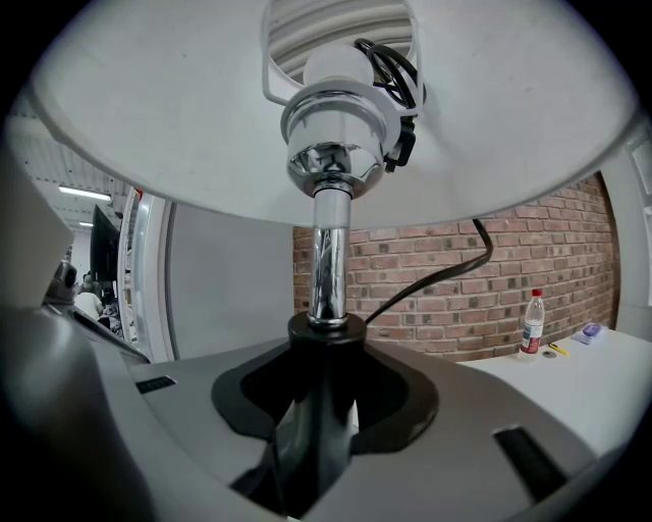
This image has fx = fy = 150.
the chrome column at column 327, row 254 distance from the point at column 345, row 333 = 4 cm
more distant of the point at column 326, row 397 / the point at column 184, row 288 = the point at column 184, row 288
